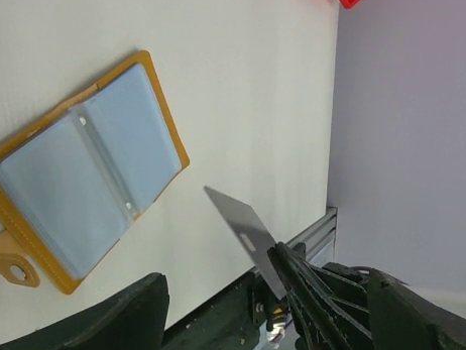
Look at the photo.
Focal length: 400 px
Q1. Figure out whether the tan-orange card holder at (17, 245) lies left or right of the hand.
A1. left

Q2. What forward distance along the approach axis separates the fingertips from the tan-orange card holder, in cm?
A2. 5.9 cm

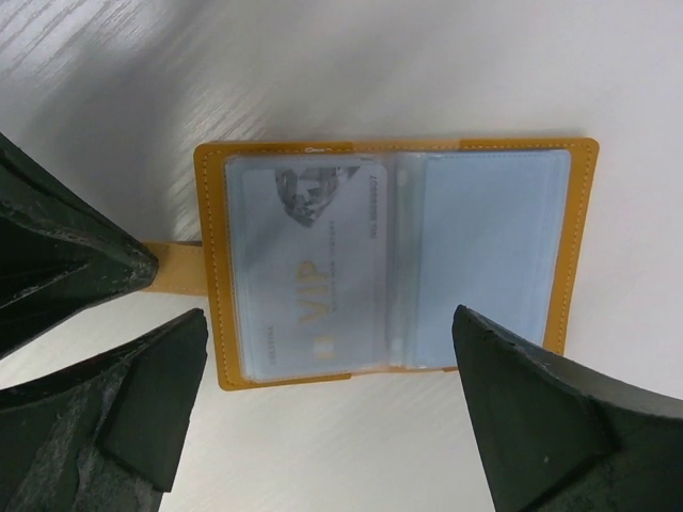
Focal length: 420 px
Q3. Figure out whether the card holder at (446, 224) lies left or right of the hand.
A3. right

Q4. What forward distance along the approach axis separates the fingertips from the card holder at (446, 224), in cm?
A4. 4.2 cm

